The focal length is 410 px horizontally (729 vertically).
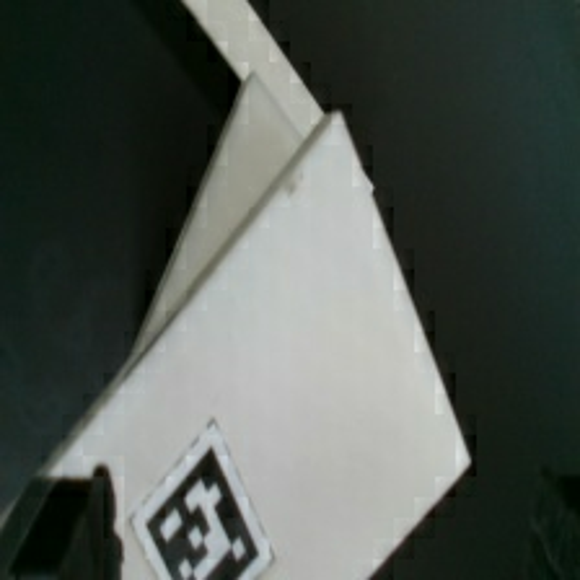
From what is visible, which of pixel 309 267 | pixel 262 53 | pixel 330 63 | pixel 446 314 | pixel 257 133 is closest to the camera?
pixel 309 267

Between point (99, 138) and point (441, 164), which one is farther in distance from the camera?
point (441, 164)

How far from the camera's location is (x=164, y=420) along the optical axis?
95 millimetres

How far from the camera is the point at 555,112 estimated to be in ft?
0.941

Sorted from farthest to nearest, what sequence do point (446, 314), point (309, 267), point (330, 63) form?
1. point (446, 314)
2. point (330, 63)
3. point (309, 267)

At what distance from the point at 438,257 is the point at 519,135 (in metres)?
0.072

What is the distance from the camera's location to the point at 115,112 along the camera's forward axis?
0.246 metres

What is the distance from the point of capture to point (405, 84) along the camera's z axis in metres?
0.269

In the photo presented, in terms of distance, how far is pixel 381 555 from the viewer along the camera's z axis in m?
0.102

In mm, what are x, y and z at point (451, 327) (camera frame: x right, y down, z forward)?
(114, 17, 298)

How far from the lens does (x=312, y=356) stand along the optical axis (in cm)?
9.5

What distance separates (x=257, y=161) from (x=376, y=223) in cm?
4.9

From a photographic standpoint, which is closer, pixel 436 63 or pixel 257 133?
pixel 257 133

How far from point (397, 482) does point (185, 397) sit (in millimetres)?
52

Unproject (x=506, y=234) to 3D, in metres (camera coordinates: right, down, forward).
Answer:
(0.152, -0.021, 0.294)

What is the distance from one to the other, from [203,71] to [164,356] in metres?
0.179

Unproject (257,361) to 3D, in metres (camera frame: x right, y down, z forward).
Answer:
(-0.008, 0.010, 0.095)

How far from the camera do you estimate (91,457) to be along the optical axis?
9.6cm

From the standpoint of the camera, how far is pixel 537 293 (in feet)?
0.997

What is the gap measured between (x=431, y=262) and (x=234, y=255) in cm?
22.5

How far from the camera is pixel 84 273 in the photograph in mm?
255

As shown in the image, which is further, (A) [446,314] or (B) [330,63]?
(A) [446,314]
